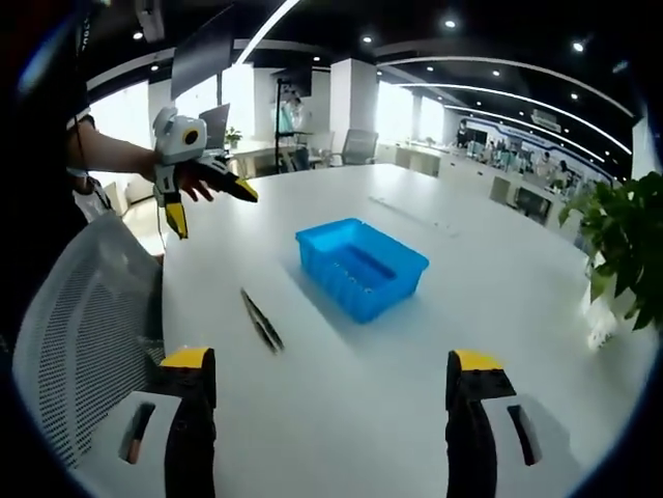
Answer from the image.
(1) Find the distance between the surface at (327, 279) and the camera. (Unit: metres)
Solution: 0.288 metres
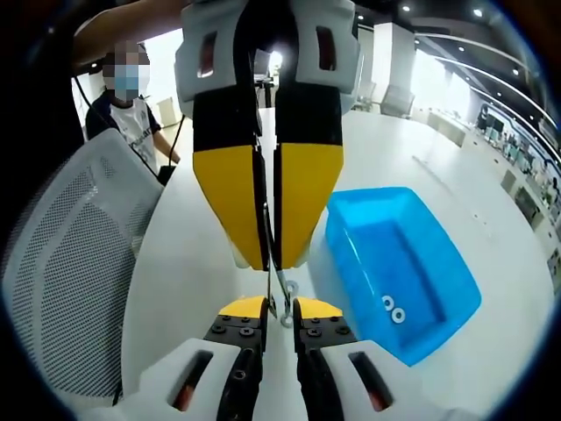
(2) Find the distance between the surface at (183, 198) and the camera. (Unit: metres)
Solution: 0.258 metres
